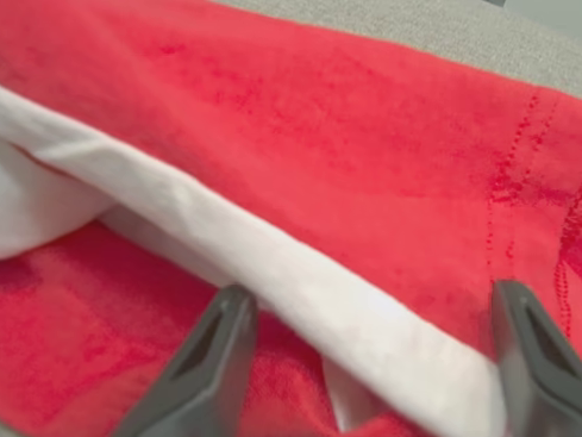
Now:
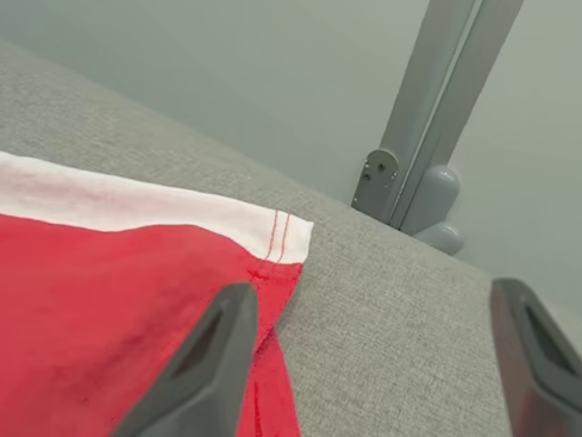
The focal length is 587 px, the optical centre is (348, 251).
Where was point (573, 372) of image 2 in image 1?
on the gripper
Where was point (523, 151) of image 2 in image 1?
out of view
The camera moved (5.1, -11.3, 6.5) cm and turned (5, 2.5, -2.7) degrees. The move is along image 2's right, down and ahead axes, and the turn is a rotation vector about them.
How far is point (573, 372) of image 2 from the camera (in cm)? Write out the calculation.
Same point in image 1: it moves with the camera, so can't triangulate
Depth by eye: about 8.7 cm
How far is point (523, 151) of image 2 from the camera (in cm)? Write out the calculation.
Same point in image 1: out of view, so can't triangulate
Depth by eye: about 52.3 cm
